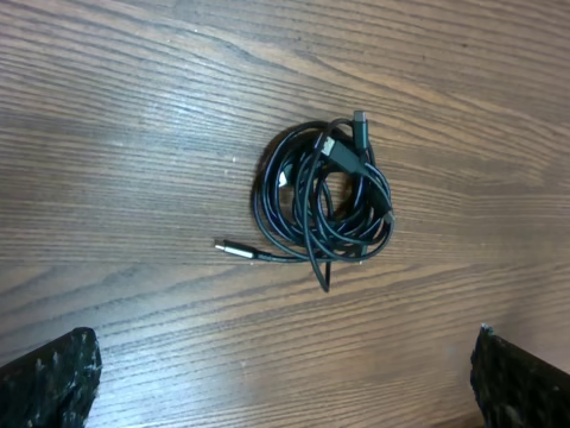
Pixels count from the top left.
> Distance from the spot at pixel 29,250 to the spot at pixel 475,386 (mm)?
Approx. 249 mm.
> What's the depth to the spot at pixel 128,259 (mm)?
Approx. 260 mm.
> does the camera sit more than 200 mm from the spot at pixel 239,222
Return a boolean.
True
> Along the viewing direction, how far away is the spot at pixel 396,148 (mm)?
Approx. 336 mm.
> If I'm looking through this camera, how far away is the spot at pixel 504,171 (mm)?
Approx. 398 mm.
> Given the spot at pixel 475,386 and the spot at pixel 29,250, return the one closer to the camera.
The spot at pixel 475,386.
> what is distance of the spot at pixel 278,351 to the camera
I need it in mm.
Approx. 321 mm.
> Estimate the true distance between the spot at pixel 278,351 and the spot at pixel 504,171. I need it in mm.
Approx. 293 mm.
